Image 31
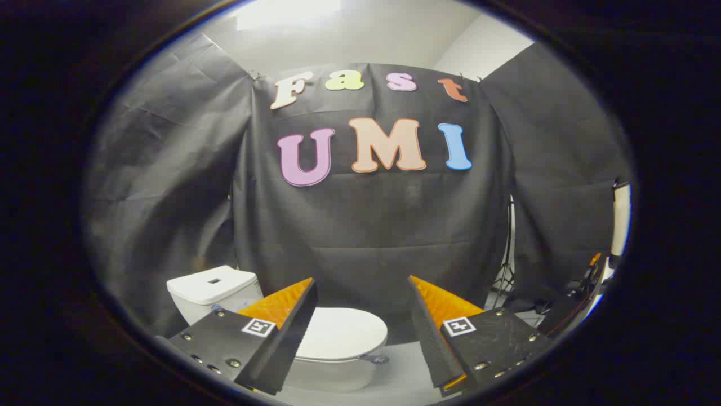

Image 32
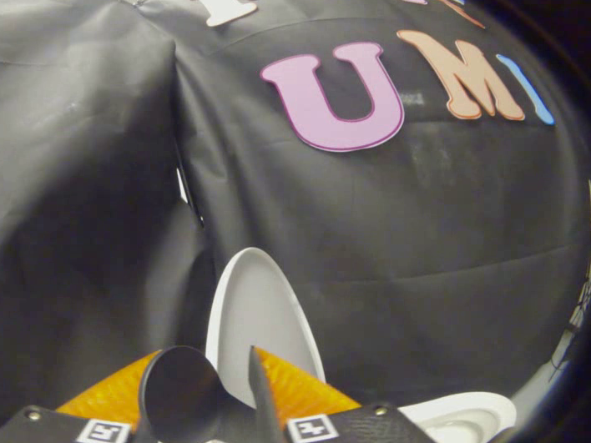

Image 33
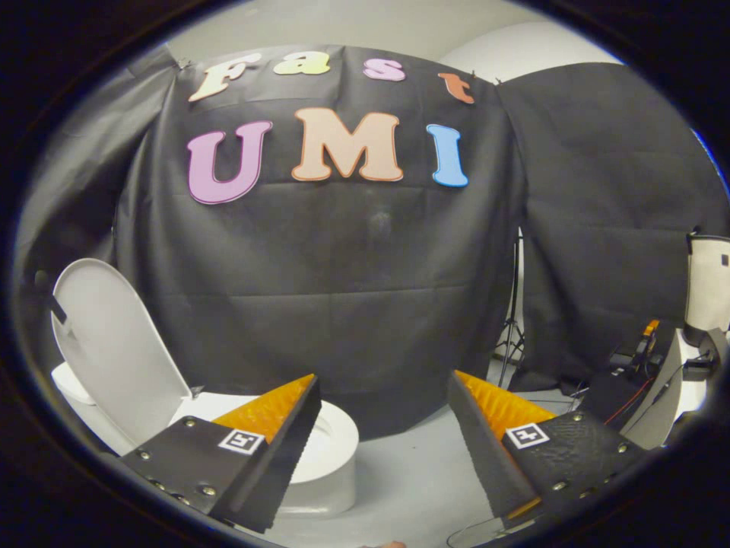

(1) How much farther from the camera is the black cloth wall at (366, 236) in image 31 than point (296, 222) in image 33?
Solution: 12.0 centimetres
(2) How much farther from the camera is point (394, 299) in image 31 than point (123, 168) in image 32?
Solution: 44.5 centimetres
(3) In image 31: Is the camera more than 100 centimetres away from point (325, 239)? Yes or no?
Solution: no
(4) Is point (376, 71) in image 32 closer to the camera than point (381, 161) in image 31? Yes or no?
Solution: yes
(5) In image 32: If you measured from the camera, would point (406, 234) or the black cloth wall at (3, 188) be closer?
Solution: the black cloth wall at (3, 188)
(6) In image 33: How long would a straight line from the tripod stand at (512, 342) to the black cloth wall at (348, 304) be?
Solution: 81.0 centimetres
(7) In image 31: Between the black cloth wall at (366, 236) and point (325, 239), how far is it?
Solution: 19.8 centimetres
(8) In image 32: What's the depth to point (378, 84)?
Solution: 58.5 centimetres
